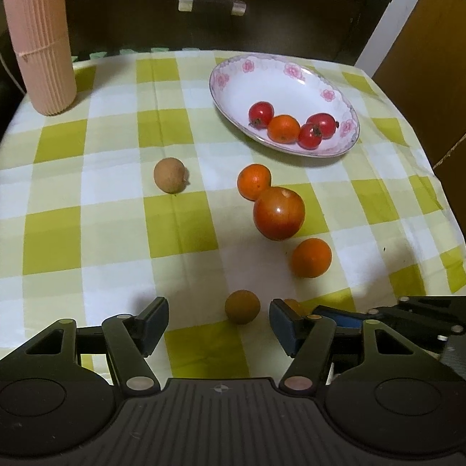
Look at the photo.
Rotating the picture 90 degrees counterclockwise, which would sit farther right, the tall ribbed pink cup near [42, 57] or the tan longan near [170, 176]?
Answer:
The tan longan
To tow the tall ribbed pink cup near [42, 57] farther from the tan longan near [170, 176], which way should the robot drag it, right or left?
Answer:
Left
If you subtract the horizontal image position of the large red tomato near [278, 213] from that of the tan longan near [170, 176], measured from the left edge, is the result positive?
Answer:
No
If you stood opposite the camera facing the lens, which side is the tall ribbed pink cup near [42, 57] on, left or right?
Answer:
Right
